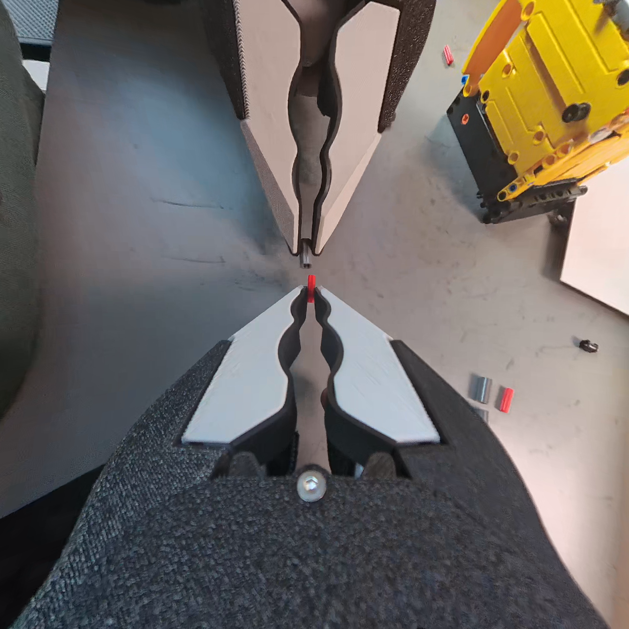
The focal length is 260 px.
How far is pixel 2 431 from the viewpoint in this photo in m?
0.127

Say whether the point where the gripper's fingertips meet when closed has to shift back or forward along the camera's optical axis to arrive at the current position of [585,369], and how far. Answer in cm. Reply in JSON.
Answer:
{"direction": "forward", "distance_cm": 3.8}

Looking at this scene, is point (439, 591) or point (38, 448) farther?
point (38, 448)

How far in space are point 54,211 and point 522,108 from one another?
0.931 ft

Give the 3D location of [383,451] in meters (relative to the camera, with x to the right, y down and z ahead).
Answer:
(0.016, 0.033, 0.063)

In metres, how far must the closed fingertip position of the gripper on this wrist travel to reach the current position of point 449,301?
0.100

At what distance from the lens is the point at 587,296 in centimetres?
20.5

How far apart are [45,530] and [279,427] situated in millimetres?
124

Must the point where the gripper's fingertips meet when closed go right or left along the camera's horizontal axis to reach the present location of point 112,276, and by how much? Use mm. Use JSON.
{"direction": "left", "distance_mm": 115}

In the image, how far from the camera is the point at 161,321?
5.91 inches

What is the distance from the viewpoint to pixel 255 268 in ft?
0.545

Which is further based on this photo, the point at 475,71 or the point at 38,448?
the point at 475,71

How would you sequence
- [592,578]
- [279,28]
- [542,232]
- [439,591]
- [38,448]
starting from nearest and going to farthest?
[439,591], [279,28], [38,448], [592,578], [542,232]

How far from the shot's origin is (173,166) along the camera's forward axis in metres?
0.171

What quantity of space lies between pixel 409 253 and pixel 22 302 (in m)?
0.221

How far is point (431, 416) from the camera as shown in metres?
0.069

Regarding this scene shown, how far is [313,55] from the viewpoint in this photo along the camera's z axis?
0.128 metres

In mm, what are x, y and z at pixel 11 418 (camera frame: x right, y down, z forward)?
(-148, 51, 129)

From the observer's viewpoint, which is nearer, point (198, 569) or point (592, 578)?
point (198, 569)

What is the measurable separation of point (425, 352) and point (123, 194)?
21.4 cm

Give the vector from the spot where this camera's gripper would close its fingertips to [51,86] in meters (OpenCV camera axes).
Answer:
(-0.167, -0.131, 0.015)

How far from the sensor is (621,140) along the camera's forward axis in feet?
0.472

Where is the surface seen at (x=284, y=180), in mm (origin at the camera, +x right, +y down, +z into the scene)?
(-14, -63, 124)

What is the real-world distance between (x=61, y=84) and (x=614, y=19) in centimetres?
29.8

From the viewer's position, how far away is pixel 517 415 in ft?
0.571

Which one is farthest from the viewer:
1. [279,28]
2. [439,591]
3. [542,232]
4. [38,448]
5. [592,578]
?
[542,232]

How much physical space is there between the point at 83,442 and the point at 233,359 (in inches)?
4.36
